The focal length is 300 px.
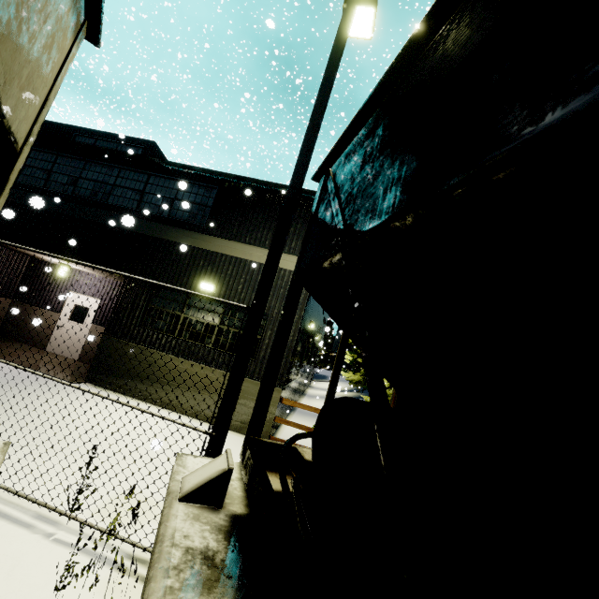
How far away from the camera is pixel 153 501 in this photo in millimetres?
4418

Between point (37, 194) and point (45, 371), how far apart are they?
21.0 feet

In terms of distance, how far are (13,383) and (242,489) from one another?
28.4ft

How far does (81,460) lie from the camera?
494 centimetres

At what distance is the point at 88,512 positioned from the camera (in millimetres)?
3822

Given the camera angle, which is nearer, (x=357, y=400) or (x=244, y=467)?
(x=357, y=400)

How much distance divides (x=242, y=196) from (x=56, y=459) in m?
8.22

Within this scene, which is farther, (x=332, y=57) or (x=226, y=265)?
(x=226, y=265)

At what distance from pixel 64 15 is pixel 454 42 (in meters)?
2.12

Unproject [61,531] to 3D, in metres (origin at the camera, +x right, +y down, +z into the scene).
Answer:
(-2.71, 2.64, 3.41)

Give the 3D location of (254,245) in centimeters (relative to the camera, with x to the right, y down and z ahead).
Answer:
(-145, -172, 959)

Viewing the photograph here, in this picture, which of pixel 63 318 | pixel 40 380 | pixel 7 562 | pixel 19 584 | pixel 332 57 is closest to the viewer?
pixel 19 584

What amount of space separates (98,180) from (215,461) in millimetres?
12317

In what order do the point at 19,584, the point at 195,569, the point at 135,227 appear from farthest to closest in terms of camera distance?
1. the point at 135,227
2. the point at 19,584
3. the point at 195,569

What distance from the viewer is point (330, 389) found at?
2945 millimetres

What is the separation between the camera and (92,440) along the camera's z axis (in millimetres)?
5734

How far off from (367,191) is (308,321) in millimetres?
9543

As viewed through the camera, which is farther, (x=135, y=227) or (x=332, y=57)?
(x=135, y=227)

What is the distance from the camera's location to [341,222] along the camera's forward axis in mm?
2018

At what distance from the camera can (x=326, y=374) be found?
3659cm

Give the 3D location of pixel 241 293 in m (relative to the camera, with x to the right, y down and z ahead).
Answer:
(-1.83, -0.19, 9.36)

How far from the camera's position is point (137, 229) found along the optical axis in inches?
400

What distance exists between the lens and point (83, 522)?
11.6 ft
